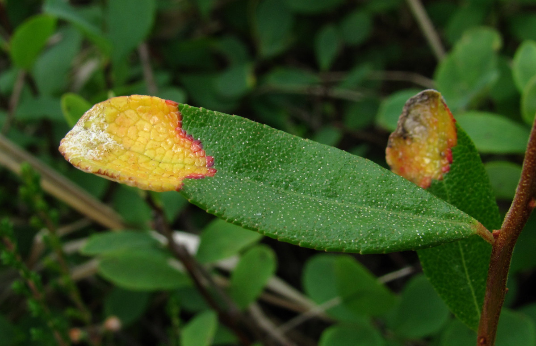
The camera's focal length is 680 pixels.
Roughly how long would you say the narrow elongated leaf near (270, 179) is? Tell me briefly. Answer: Measured along its longest side, the narrow elongated leaf near (270, 179) is about 3.4 centimeters.
